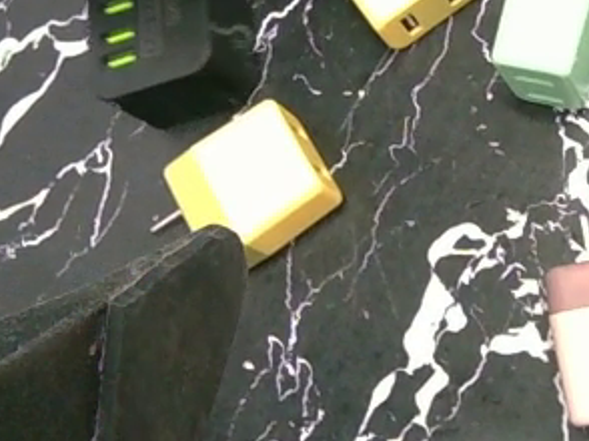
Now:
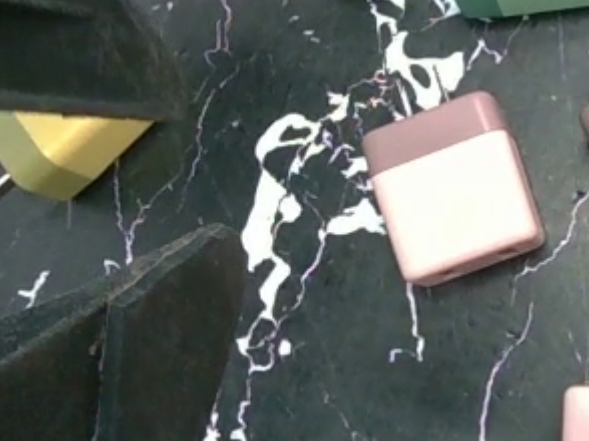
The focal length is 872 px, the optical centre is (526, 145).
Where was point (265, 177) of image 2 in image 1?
[434, 282]
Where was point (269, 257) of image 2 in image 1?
[429, 363]
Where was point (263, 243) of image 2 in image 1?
[425, 348]
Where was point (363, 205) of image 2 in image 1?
[528, 328]
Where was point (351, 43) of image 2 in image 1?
[535, 161]
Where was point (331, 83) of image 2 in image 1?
[511, 199]
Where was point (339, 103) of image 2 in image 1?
[517, 220]
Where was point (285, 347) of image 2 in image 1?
out of view
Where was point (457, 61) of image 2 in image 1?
out of view
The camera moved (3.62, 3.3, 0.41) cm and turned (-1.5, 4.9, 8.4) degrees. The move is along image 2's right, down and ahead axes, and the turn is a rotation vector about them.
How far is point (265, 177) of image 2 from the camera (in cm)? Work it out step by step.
Same point in image 1: (434, 282)
Lens distortion: small
Corrected for the turn = (434, 282) rotated by (1.5, -4.9, -8.4) degrees = (378, 278)
Shift in x = 378 - 265 = 113 px
Pixels from centre = 378 - 526 = -148 px
Depth = (focal length * move right - pixels from centre * move ahead) / shift = (872 * 3.62 - (-148) * 0.41) / 113 = (3156.64 - (-60.68)) / 113 = 3217.32 / 113 = 28.5 cm
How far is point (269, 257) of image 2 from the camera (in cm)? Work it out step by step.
Same point in image 1: (429, 363)
Lens distortion: small
Corrected for the turn = (429, 363) rotated by (1.5, -4.9, -8.4) degrees = (385, 359)
Shift in x = 385 - 269 = 116 px
Pixels from centre = 385 - 526 = -141 px
Depth = (focal length * move right - pixels from centre * move ahead) / shift = (872 * 3.62 - (-141) * 0.41) / 116 = (3156.64 - (-57.81)) / 116 = 3214.45 / 116 = 27.7 cm
